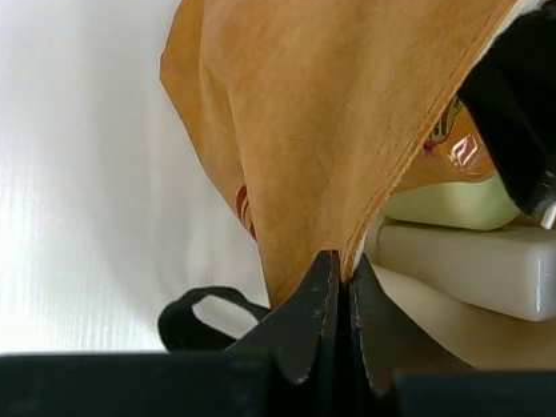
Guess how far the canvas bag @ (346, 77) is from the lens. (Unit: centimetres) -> 13.9
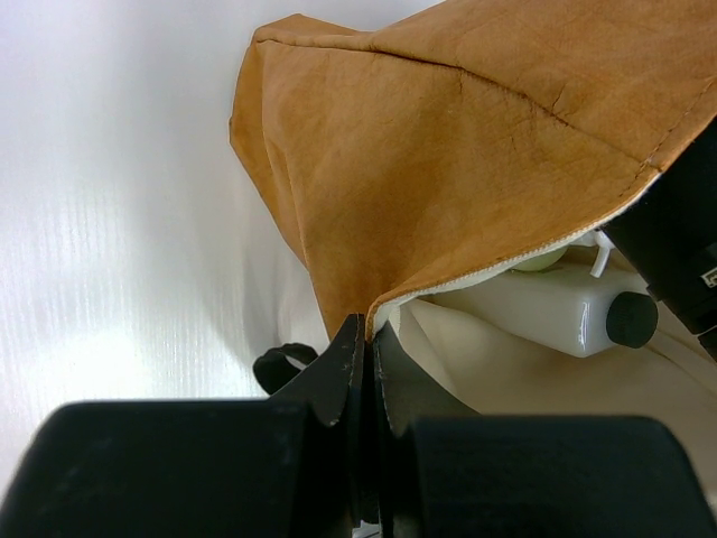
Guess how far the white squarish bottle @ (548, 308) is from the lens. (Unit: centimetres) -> 29.5
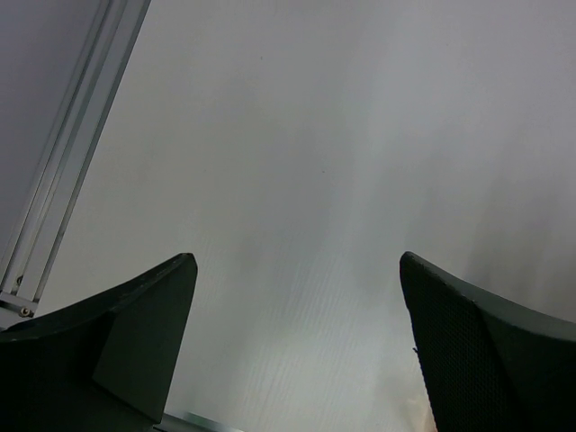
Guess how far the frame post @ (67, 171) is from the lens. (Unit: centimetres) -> 43.1
